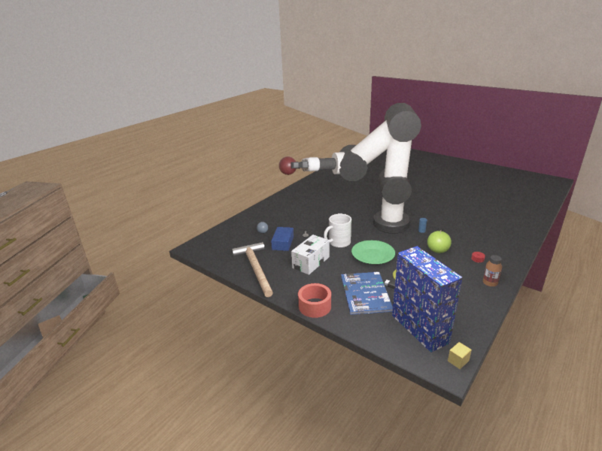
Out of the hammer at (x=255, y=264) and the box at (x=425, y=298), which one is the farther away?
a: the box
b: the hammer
b
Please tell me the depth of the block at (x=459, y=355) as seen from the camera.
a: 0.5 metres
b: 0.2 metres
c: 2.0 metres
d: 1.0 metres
d
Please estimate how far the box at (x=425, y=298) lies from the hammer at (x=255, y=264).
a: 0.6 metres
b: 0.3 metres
a
